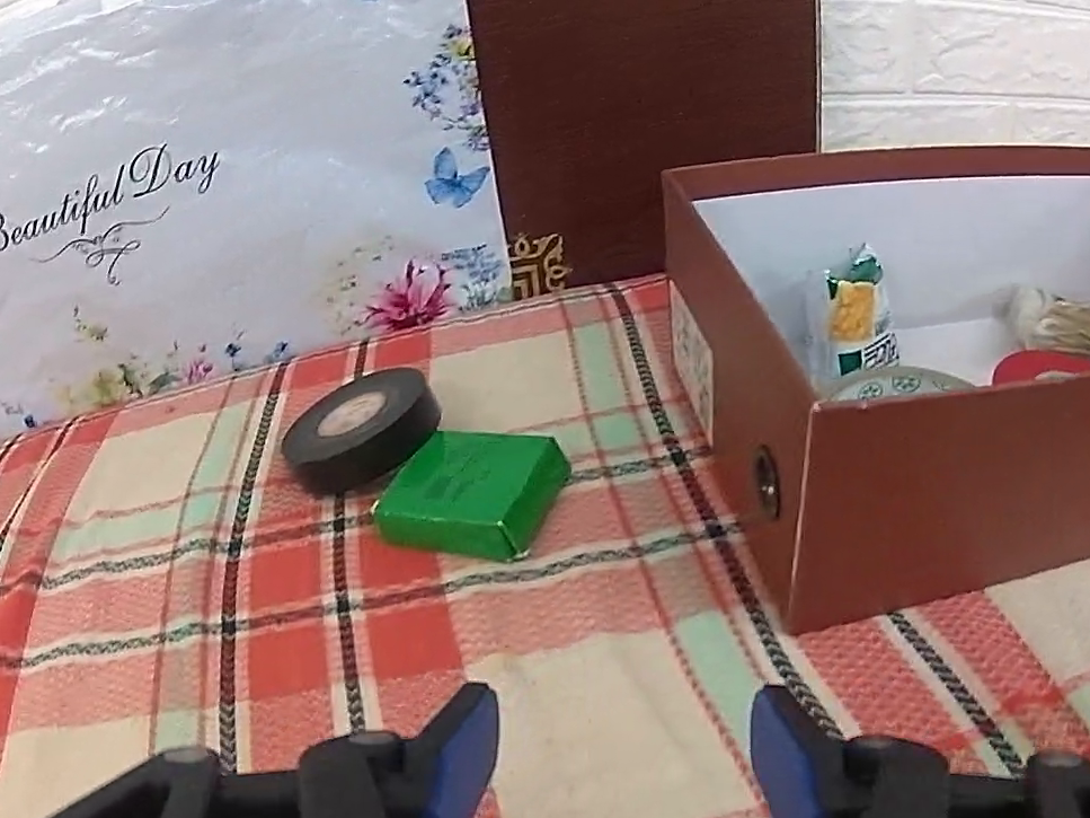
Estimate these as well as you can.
[request] With the origin at the black tape roll @ (375,420) and x increasing to the right in the image, is the snack packet @ (852,318)'s x coordinate negative or positive?
[reply] positive
[request] If the snack packet @ (852,318) and the black tape roll @ (375,420) exchange spots in this image, where does the snack packet @ (852,318) sit relative to the black tape roll @ (375,420), right or left?
[reply] left
